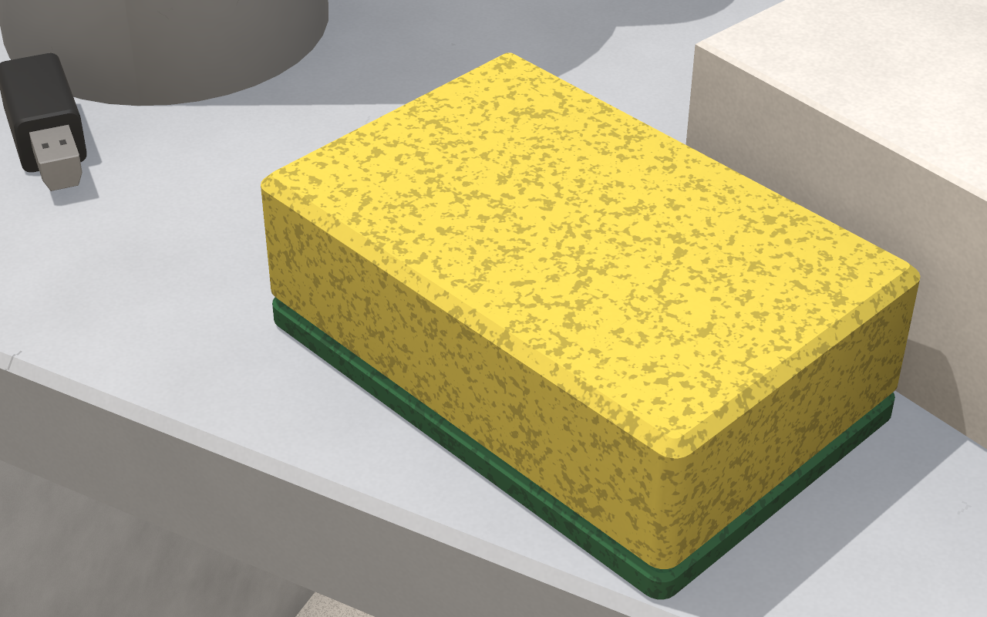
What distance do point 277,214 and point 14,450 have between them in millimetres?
75

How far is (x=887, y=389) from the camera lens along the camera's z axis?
29.0 centimetres

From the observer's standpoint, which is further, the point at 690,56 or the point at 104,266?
the point at 690,56

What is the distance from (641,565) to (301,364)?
79 mm

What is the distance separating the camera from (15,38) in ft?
1.246

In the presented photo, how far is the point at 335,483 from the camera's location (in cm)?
28.6

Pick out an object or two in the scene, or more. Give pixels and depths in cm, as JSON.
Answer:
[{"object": "sponge", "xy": [589, 313], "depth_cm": 26.8}]

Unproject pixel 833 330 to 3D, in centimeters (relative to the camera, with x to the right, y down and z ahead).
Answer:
(5.3, 0.3, 26.6)

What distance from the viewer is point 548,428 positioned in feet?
0.869

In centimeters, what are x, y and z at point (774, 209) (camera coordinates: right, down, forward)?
(4.8, -1.7, 29.0)

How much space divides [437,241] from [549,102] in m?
0.046

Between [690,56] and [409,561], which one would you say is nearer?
[409,561]

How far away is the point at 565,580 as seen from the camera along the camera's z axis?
271 millimetres

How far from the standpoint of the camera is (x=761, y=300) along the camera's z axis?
27.1 cm

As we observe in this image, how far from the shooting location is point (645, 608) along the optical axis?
26.6 cm

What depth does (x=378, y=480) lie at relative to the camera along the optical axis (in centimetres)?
28.7

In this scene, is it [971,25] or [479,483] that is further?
[971,25]

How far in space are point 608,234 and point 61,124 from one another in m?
0.129
